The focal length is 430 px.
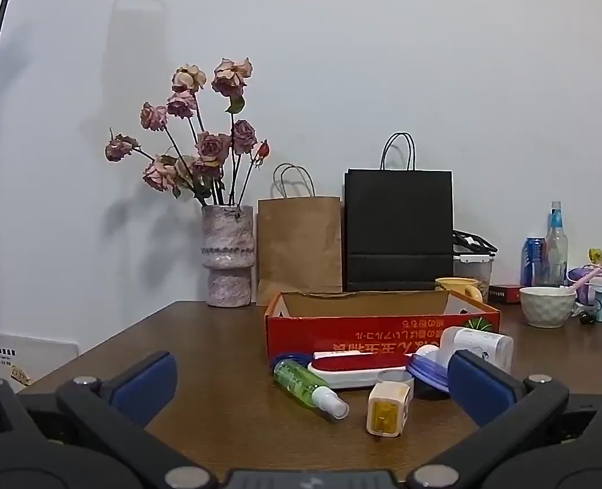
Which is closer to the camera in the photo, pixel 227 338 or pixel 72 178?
pixel 227 338

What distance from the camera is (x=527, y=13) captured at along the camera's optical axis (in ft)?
3.40

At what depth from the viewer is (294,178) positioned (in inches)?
42.85

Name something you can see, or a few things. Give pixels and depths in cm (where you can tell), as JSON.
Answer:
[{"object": "green spray bottle", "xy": [310, 388], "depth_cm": 42.5}, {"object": "brown table", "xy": [213, 342], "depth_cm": 68.4}, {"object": "cream cube adapter", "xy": [387, 408], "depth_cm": 35.6}, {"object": "black bag", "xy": [398, 228], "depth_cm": 97.4}, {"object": "white bottle", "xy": [478, 345]}, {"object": "red-and-white case", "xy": [350, 368], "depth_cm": 47.8}]

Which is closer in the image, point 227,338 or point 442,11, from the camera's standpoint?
point 227,338

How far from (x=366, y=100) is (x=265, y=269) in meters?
0.51

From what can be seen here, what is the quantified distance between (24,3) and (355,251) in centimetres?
144.1

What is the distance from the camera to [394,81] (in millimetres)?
1066

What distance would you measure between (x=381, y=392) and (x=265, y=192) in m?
0.79

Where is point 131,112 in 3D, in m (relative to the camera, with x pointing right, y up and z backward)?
(-0.484, 0.376, -1.106)

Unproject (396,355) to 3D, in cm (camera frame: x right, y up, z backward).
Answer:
(11.9, -14.0, -51.3)

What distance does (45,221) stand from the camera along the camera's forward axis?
1129 mm

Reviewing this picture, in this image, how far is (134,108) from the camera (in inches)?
43.50

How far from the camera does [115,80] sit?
1.10 meters

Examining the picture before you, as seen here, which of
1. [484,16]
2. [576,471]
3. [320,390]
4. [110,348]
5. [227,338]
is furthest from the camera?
[484,16]

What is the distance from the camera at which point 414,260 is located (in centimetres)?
97.0

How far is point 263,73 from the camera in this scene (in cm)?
108.3

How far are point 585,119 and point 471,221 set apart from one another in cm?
51.4
